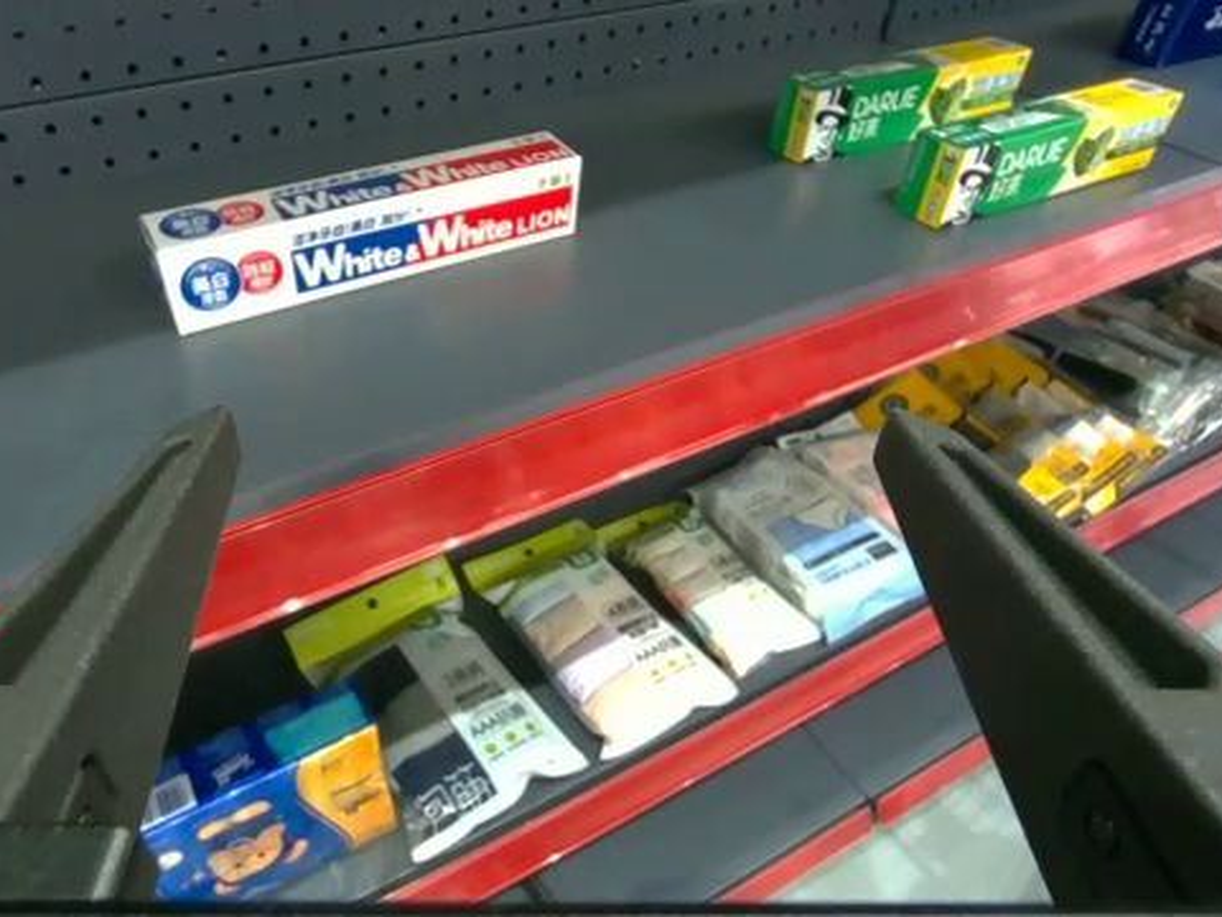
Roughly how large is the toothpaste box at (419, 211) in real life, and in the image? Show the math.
Physical span ~ 21.6 cm
Endpoints: (160, 276), (580, 171)
Span in the image = sqrt((580 - 160)**2 + (276 - 171)**2) = 433 px
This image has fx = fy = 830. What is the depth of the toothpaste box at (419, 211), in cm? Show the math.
Depth = focal length * physical span / span in the image = 830 * 21.6 / 433 = 41.4 cm
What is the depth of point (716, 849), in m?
1.053
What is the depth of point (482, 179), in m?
0.410
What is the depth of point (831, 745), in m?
1.145
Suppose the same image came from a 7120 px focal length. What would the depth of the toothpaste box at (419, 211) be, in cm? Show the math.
Depth = focal length * physical span / span in the image = 7120 * 21.6 / 433 = 355.2 cm
